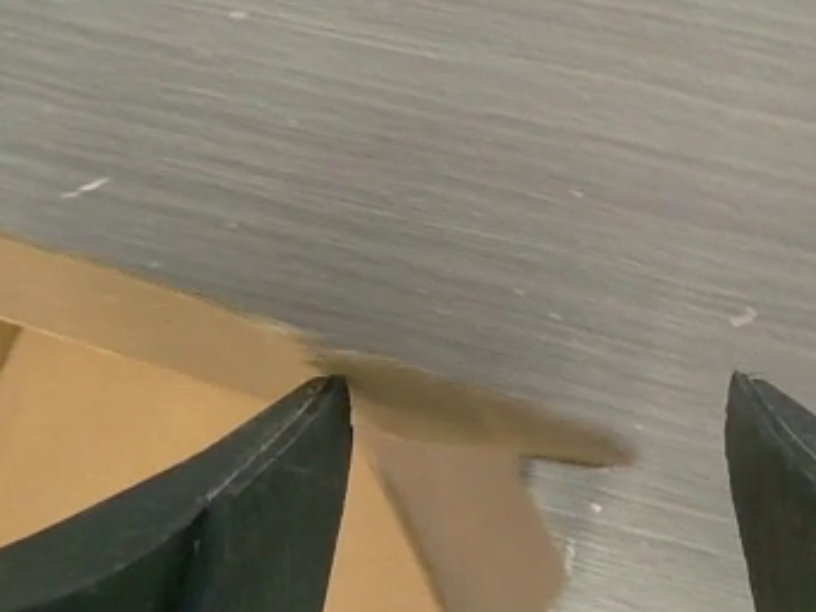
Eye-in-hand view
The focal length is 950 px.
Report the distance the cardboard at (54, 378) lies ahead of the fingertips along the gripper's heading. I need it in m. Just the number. 0.171
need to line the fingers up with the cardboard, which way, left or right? left
